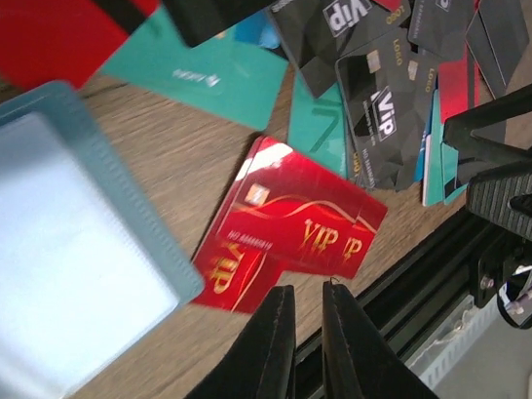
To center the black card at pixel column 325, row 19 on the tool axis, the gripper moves 0.9 cm right and 5.9 cm up.
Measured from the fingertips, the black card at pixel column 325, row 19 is 14.1 cm away.
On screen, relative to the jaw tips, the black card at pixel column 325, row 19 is higher.
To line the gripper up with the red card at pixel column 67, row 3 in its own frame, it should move 7.9 cm left and 6.8 cm up.
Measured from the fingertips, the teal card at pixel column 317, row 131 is 12.2 cm away.
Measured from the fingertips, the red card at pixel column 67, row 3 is 12.2 cm away.
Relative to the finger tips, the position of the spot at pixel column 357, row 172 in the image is higher.
